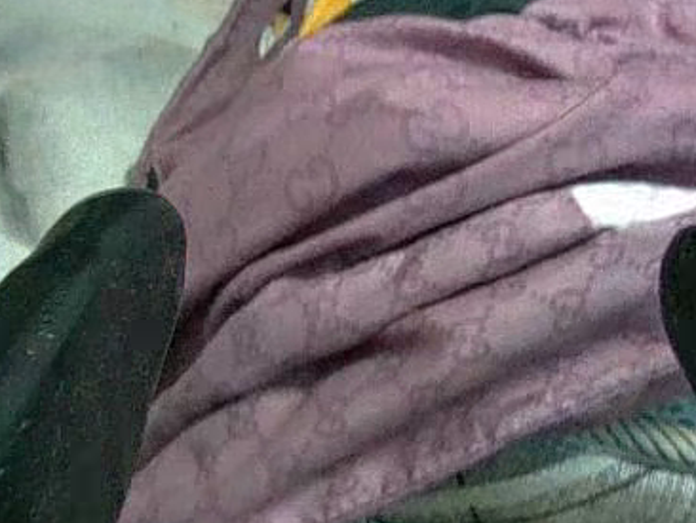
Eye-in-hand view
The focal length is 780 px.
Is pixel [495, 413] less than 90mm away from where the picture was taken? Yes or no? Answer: No
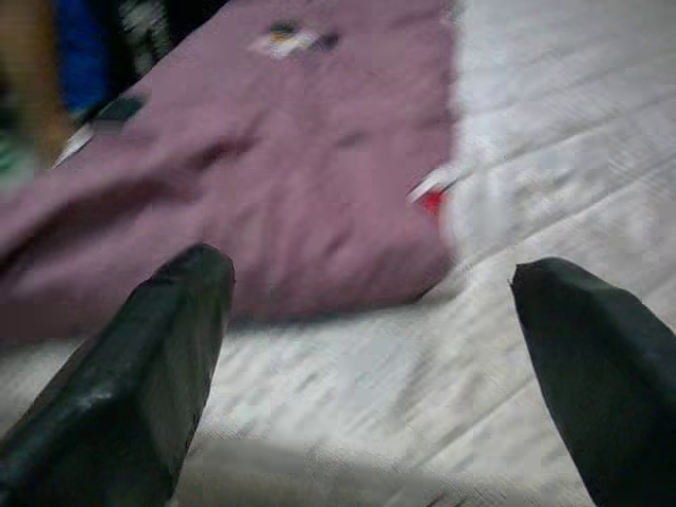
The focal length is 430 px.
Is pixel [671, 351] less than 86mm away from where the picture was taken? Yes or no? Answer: Yes
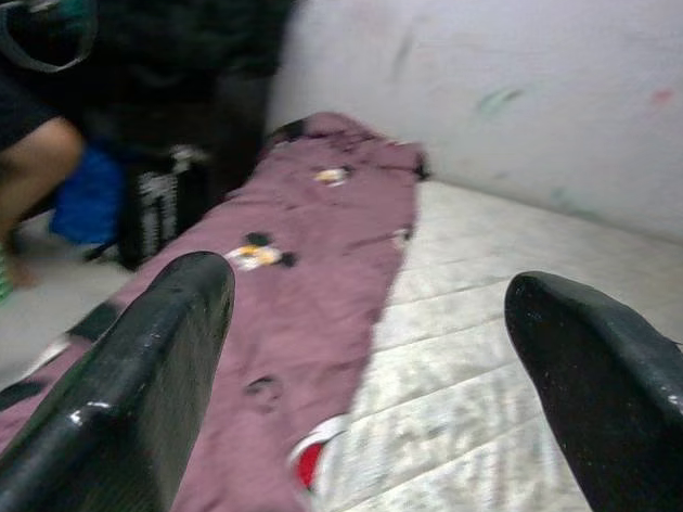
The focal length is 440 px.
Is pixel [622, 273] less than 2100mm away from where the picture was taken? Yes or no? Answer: Yes
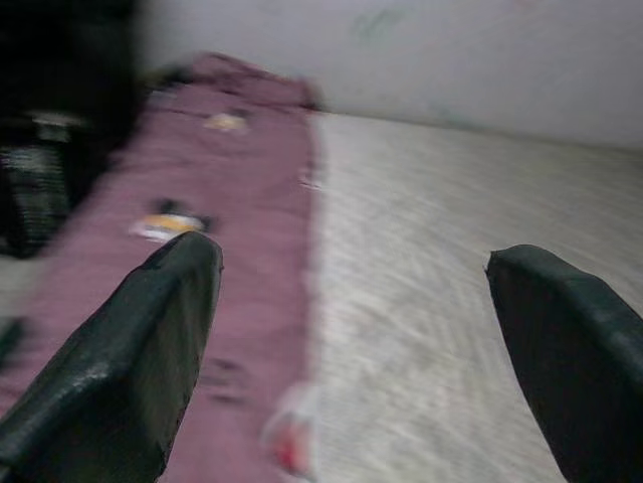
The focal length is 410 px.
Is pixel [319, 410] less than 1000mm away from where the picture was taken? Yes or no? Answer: Yes
